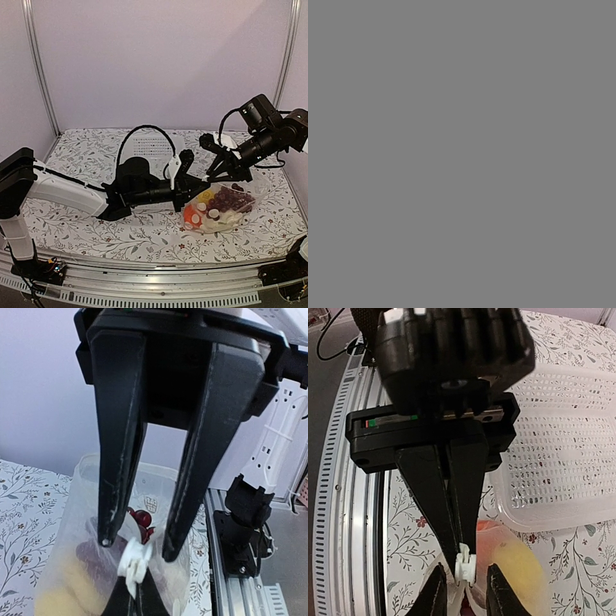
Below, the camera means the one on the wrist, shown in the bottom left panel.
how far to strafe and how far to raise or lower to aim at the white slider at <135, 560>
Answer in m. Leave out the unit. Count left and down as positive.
(0.000, -0.014)
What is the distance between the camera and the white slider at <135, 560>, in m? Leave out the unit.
0.084
